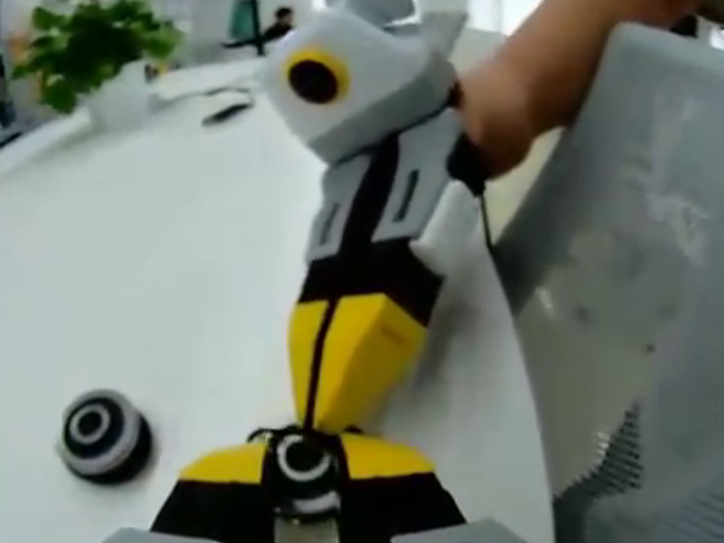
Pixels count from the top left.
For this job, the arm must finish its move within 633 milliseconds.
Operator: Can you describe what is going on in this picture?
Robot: A blocky grey, black and yellow model stands over a white table, with a person's arm reaching in behind it. A round black and grey part lies loose on the left, and a similar one sits at the bottom between two yellow and black pieces. A leafy plant in a white pot is in the blurry background, and a grey mesh-like object is on the right.
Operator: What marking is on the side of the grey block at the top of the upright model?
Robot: It has a dark round spot with a yellow ring around it.
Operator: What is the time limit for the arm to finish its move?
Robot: 633 milliseconds
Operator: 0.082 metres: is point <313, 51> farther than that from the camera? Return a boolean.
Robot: True
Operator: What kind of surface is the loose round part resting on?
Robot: A smooth white tabletop
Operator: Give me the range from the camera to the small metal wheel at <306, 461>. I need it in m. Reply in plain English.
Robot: 0.120 metres.
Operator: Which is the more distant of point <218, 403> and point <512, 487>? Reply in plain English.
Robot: I think point <218, 403>.
